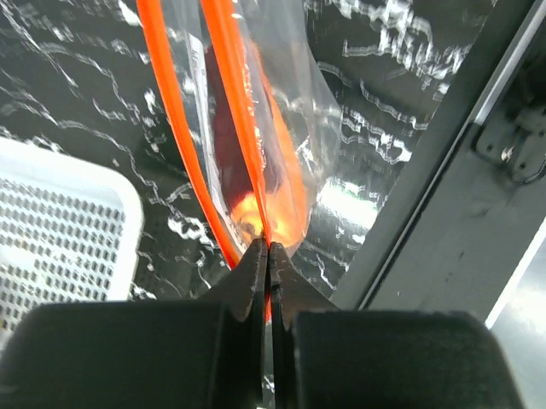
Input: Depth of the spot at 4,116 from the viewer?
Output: 38.2cm
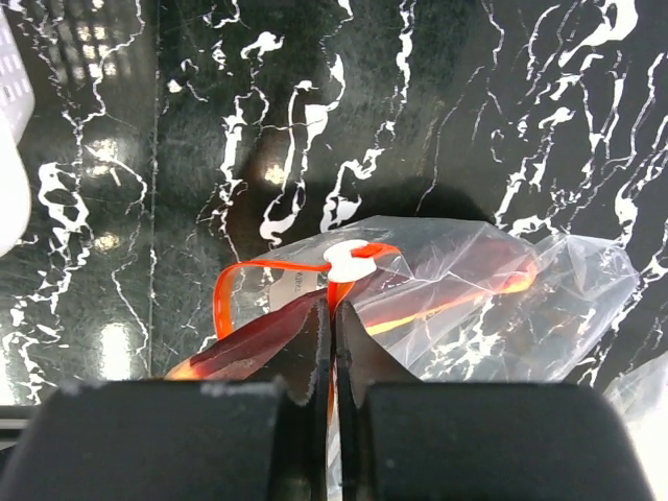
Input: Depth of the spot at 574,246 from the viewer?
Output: 31.3cm
